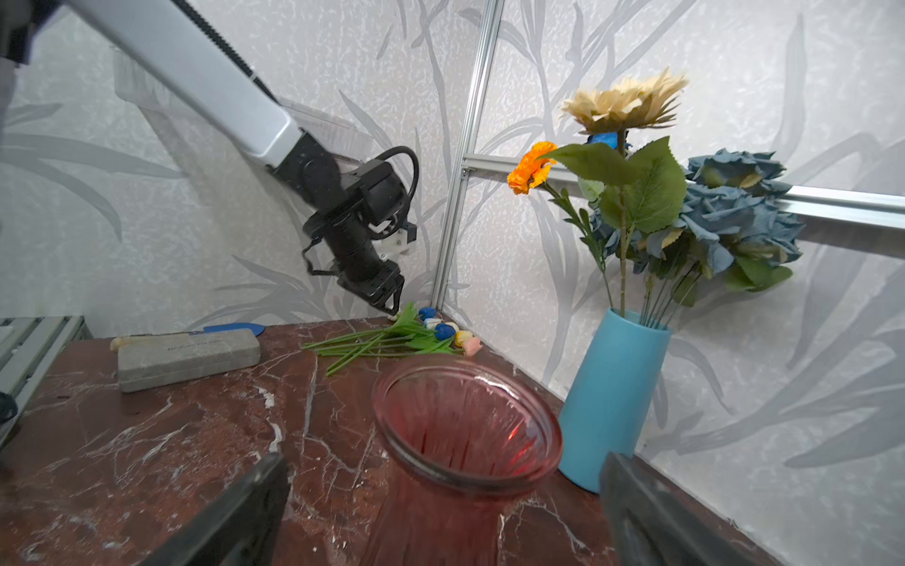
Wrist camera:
- What move in the plane at right angles to the fingers makes the tool tip face the orange marigold head-on?
- Go 0.13 m to the right and 0.03 m up.
- Give me the side offset to the tall blue vase, measured from the fingertips.
- Estimate: 0.21 m to the right.
- What's the along-axis gap between the gripper tips and the tall blue vase?
- Still 0.22 m.
- depth of the orange marigold
- 0.41 m from the camera.
